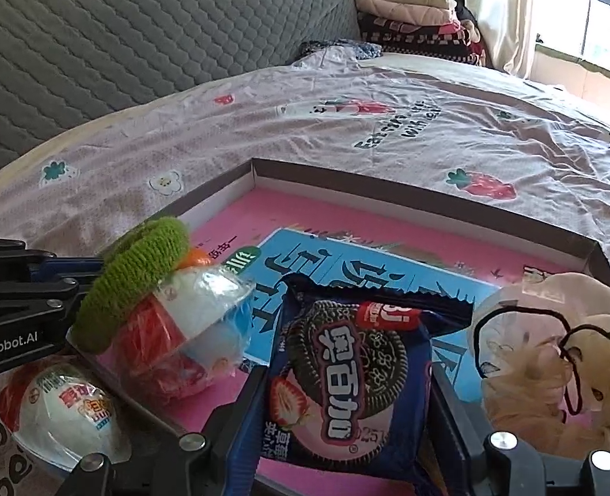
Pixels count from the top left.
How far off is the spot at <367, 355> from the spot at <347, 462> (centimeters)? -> ~3.2cm
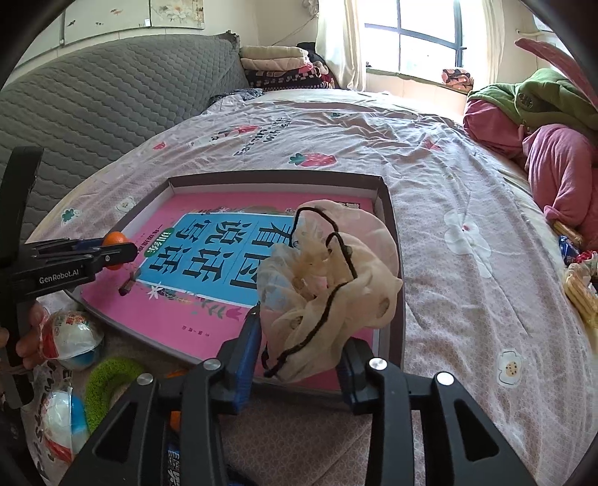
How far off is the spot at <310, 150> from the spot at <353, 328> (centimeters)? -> ~36.3cm
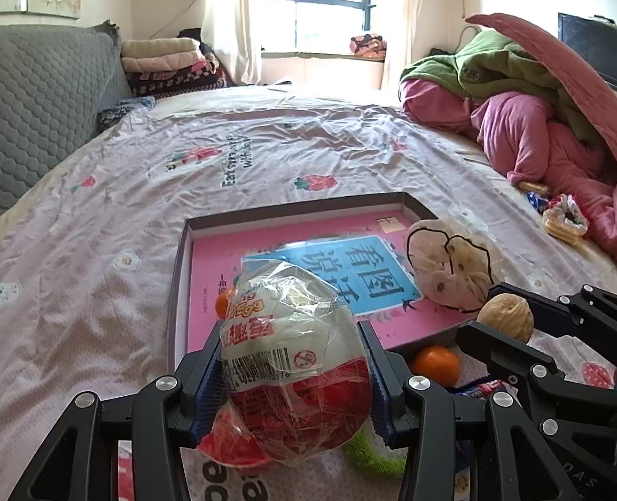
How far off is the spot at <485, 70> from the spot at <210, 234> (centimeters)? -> ~90.9cm
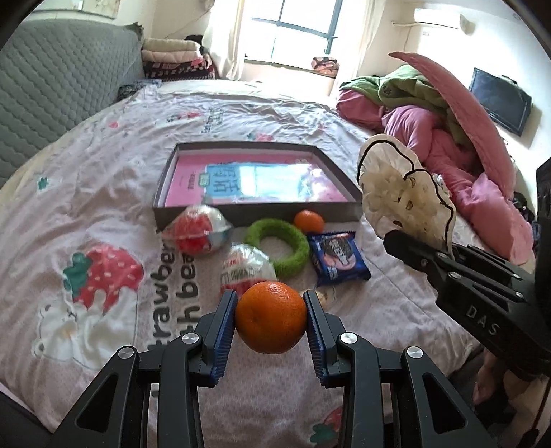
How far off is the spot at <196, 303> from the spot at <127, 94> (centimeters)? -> ~136.7cm
